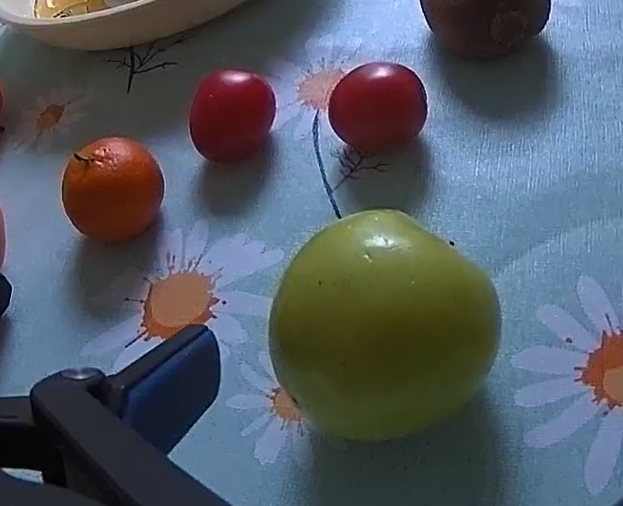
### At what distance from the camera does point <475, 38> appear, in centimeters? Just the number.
23.7

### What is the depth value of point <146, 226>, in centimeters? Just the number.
23.0

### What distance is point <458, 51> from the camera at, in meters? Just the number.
0.249

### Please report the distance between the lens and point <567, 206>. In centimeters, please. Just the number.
20.2

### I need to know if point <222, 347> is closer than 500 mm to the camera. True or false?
True

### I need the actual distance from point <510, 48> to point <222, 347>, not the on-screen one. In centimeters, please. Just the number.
14.7

